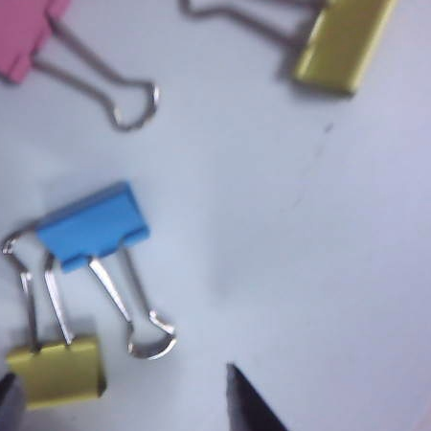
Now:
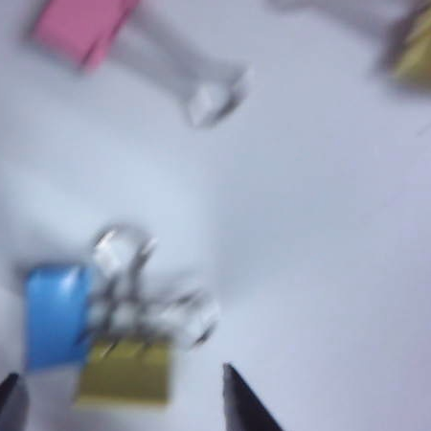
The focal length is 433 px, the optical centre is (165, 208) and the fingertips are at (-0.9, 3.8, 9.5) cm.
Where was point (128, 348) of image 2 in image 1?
[55, 345]
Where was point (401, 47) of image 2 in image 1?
[297, 55]
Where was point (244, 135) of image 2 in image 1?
[164, 140]
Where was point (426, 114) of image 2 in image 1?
[324, 118]
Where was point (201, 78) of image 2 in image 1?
[120, 89]
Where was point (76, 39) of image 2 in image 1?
out of view
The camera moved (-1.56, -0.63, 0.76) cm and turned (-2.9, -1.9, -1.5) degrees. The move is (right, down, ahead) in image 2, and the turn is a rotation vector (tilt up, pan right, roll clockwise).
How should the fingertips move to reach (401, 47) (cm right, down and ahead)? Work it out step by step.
Match in image 1: (297, 55)
Lens distortion: small
Without the rotation = (297, 55) rotated by (2.9, 1.9, 1.5) degrees = (320, 32)
Disparity in x = 320 − 401 = -81 px
Pixels from centre = 320 − 165 = 155 px
Depth = (focal length × move right − pixels from centre × move ahead) / disparity = (433 × (-1.56) − 155 × 0.76) / (-81) = (-675.48 − 117.8) / (-81) = -793.28 / (-81) = 9.8 cm
Right of the camera = (x − centre x) × depth / focal length = (401 − 165) × 9.8 / 433 = 5.3 cm
Down from the camera = (y − centre y) × depth / focal length = (47 − 208) × 9.8 / 433 = -3.6 cm
Offset = (right, down, depth) − fingertips = (5.3, -3.6, 9.8) − (-0.9, 3.8, 9.5) = (6.2, -7.4, 0.3) cm
Between the fingers? no
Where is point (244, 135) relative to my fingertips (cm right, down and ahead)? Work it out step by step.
Match in image 1: (164, 140)
Lens distortion: small
Without the rotation = (164, 140) rotated by (2.9, 1.9, 1.5) degrees = (181, 117)
Disparity in x = 181 − 244 = -63 px
Pixels from centre = 181 − 165 = 16 px
Depth = (focal length × move right − pixels from centre × move ahead) / disparity = (433 × (-1.56) − 16 × 0.76) / (-63) = (-675.48 − 12.16) / (-63) = -687.64 / (-63) = 10.9 cm
Right of the camera = (x − centre x) × depth / focal length = (244 − 165) × 10.9 / 433 = 2.0 cm
Down from the camera = (y − centre y) × depth / focal length = (135 − 208) × 10.9 / 433 = -1.8 cm
Offset = (right, down, depth) − fingertips = (2.0, -1.8, 10.9) − (-0.9, 3.8, 9.5) = (2.9, -5.6, 1.4) cm
Between the fingers? no
